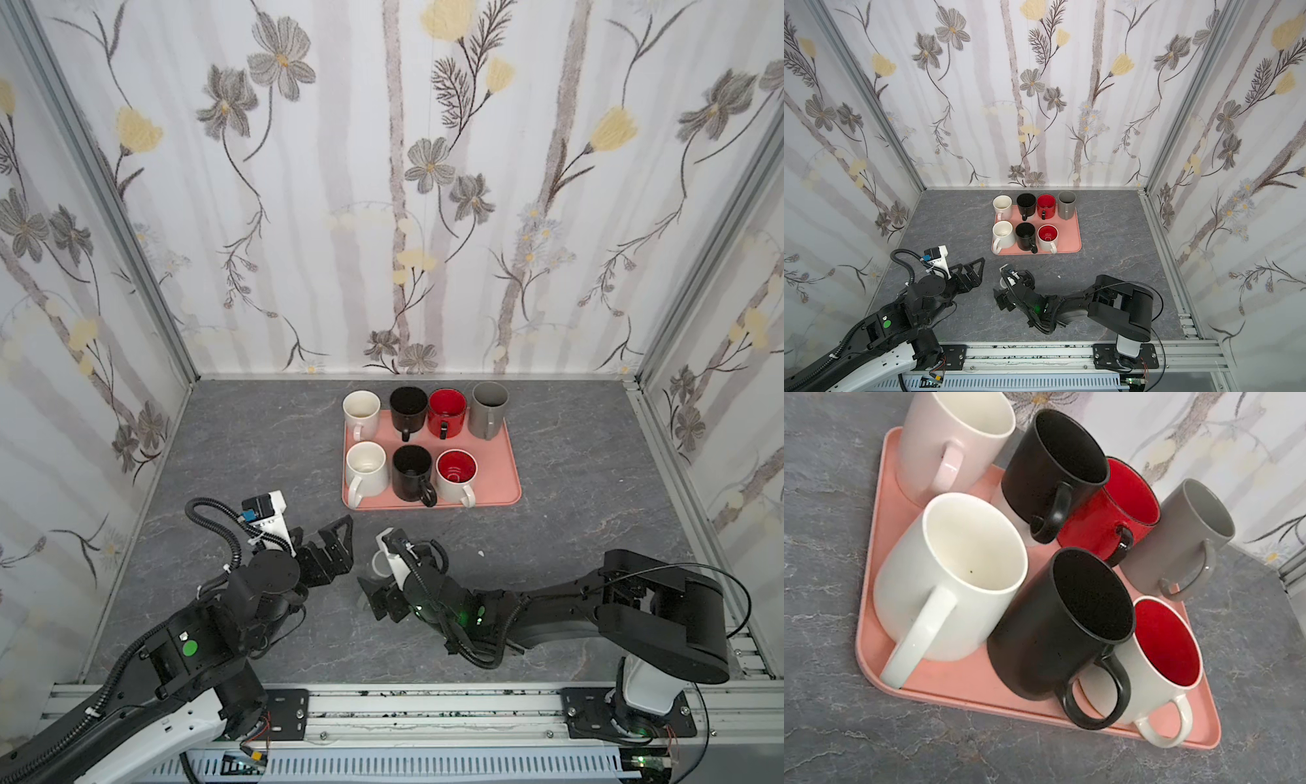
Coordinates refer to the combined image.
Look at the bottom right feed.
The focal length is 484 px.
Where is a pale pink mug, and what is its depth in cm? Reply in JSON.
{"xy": [948, 431], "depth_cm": 37.1}
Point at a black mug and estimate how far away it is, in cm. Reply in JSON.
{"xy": [1060, 634], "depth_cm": 34.7}
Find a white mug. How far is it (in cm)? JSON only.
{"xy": [946, 580], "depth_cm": 30.4}
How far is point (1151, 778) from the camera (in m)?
0.441
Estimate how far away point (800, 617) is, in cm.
32.9
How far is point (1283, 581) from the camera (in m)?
0.943
